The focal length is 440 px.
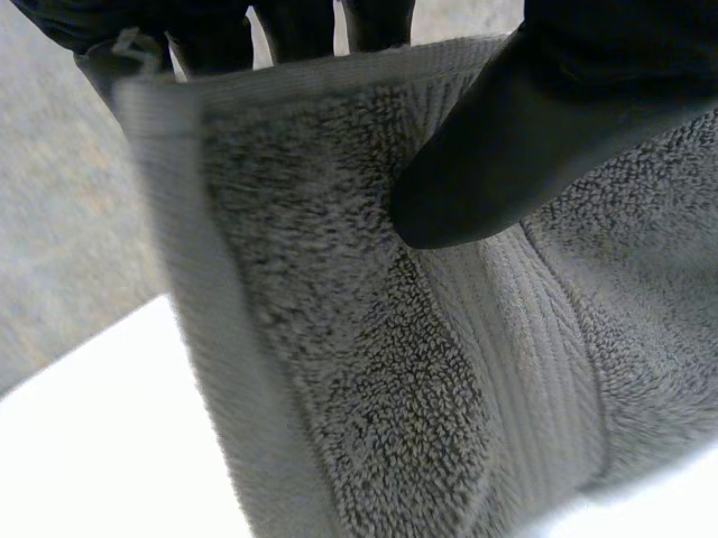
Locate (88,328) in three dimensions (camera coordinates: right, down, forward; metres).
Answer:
(-0.366, 0.076, 0.588)

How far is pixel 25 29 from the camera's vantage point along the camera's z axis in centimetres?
49.6

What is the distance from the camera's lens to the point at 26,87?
19.95 inches

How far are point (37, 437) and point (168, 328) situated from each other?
154 mm

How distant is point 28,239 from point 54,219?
0.124 feet

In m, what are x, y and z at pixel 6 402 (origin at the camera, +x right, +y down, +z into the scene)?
(-0.426, 0.157, 0.525)

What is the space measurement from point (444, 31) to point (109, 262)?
0.65 meters

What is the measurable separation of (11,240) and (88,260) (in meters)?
0.08

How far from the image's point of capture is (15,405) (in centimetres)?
50.6

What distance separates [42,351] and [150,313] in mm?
150

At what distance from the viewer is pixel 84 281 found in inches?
22.67

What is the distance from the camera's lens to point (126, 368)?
45.6 cm

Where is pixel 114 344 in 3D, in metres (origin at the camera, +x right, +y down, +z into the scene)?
(-0.298, 0.088, 0.531)

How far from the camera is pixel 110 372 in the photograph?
1.529 feet

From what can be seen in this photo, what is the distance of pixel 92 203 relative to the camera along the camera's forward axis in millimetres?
562

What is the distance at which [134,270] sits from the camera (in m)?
0.60

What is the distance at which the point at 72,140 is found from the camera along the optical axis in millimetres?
537
